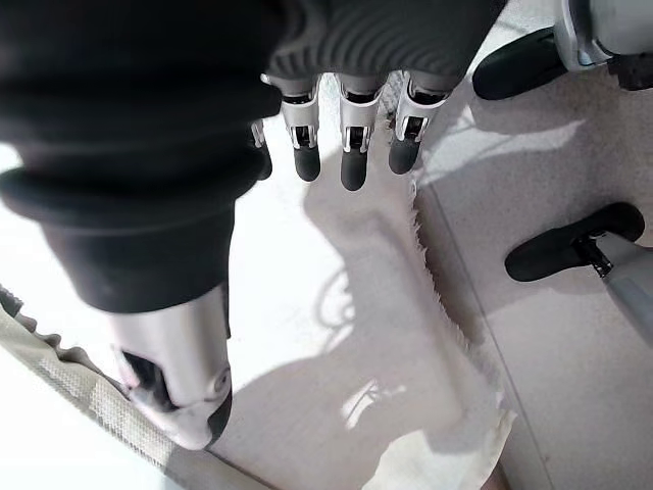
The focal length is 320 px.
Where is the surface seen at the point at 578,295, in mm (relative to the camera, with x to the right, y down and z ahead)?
(498, 67, 600)

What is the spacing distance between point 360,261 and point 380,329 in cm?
8.9

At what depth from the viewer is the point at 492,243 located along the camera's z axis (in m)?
0.600

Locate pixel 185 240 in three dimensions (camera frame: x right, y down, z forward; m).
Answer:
(-0.030, -0.005, 0.077)

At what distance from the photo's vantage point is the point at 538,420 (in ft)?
2.297

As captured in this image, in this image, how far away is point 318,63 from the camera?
0.274ft

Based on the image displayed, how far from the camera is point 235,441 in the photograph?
1.204ft

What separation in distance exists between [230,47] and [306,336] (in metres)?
0.348

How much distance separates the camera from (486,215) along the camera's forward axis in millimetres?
587

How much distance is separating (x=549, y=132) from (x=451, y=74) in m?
0.581

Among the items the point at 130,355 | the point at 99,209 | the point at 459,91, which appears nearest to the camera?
the point at 99,209

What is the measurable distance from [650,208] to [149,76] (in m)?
0.788

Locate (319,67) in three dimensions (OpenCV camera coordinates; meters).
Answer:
(0.002, -0.051, 0.085)

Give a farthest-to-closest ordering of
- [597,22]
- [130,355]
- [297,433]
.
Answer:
[297,433] → [597,22] → [130,355]

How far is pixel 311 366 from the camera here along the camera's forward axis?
1.278ft

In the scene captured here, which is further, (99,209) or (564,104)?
(564,104)

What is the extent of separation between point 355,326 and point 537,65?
0.474m

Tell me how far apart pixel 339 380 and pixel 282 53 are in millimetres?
382

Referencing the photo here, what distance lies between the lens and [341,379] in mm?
401

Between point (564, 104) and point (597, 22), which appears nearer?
point (597, 22)

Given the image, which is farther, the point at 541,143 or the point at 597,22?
the point at 541,143

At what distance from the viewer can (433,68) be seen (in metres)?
0.093

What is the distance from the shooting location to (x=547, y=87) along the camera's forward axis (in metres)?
0.517
